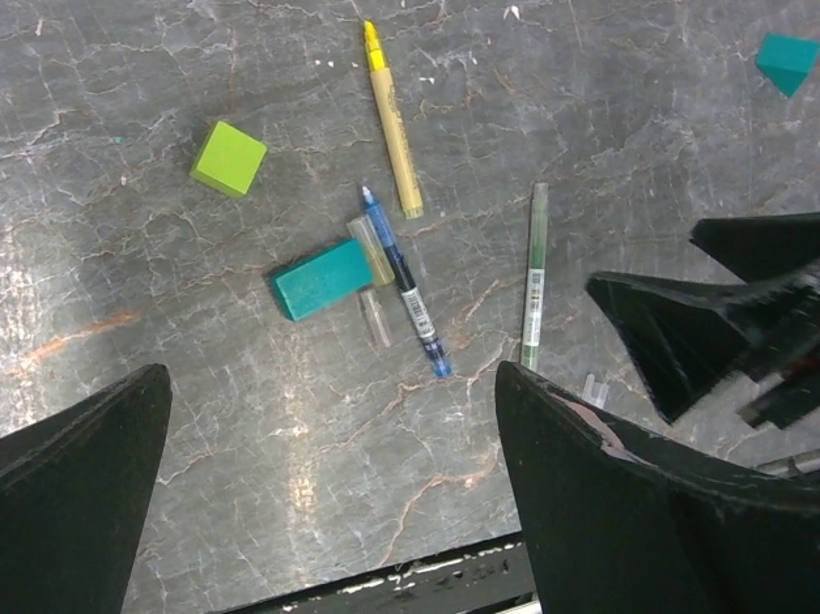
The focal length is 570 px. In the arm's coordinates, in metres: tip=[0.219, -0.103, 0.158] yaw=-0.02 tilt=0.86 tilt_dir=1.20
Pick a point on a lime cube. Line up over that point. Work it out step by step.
Lime cube: at (229, 158)
Going straight down, the gripper lands at: (224, 314)
Error right in the picture: about -0.001 m
Error up in the picture: about 0.074 m
Picture right, in the arm's axes = (cos(yaw), sin(yaw)) = (cos(-0.02), sin(-0.02)) = (1.000, -0.020)
Picture up, in the arm's axes = (-sin(yaw), cos(yaw)) = (0.020, 1.000)
Move = error right * picture right + error up * picture up = -0.001 * (1.000, -0.020) + 0.074 * (0.020, 1.000) = (0.000, 0.074) m
Goal = tip + move = (0.219, -0.103) + (0.000, 0.074) = (0.219, -0.029) m
Distance to move = sqrt(0.000^2 + 0.074^2) = 0.074 m
Lined up before the move (within 0.02 m)? 0.074 >= 0.02, so no
